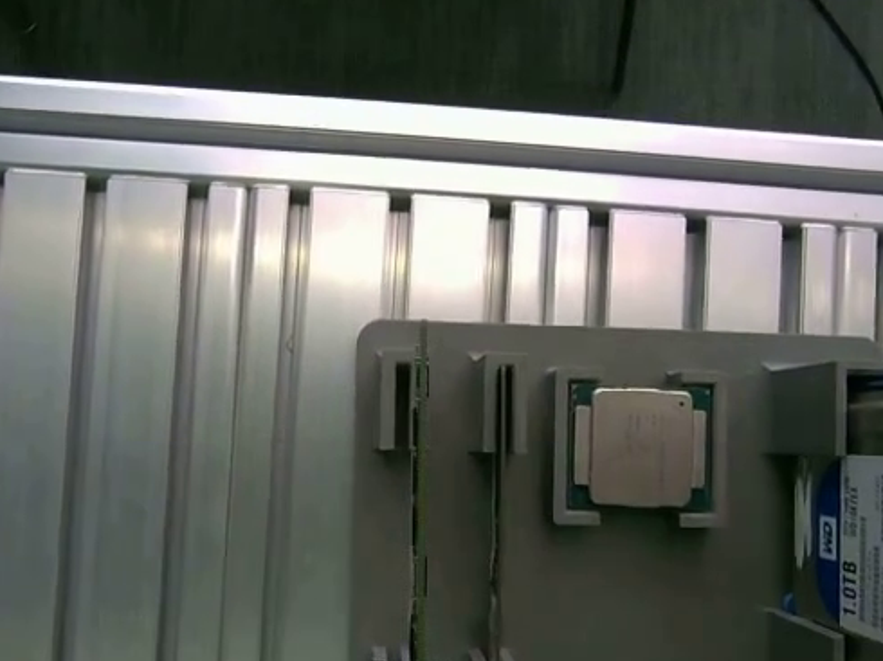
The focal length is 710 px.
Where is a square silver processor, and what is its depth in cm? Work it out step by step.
Location: (640, 425)
Opposite edges: (642, 389), (642, 507)
Apparent size = 507 - 389 = 118 px
True size ≈ 4.3 cm
Depth = focal length × true size / apparent size = 710 × 4.3 / 118 = 25.9 cm
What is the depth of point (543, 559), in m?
0.267
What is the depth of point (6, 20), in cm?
110.5
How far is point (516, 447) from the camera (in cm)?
24.6
